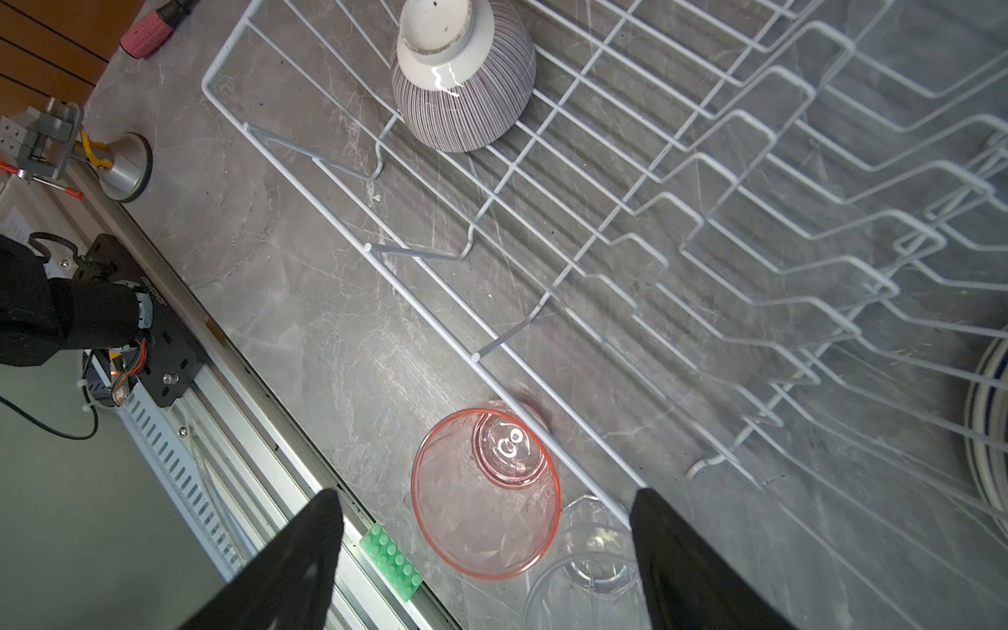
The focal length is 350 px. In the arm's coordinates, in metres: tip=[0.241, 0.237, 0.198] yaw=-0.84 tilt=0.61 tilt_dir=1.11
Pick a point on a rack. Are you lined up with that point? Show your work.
Rack: pixel (778, 160)
Going straight down, the gripper lands at: (548, 397)
Gap right in the picture ≈ 0.161 m
Gap up in the picture ≈ 0.156 m
Picture right, in the arm's axes = (cos(yaw), sin(yaw)) = (cos(-0.84), sin(-0.84)) = (0.667, -0.745)
Picture up, in the arm's axes = (-sin(yaw), cos(yaw)) = (0.745, 0.667)
Move = gap right · picture right + gap up · picture up = 0.161 · (0.667, -0.745) + 0.156 · (0.745, 0.667) = (0.224, -0.016) m
New position = tip + move = (0.241, 0.237) + (0.224, -0.016) = (0.465, 0.221) m
Distance to move = √(0.224² + (-0.016)²) = 0.225 m
Lined up (within 0.02 m)? 0.225 ≥ 0.02, so no
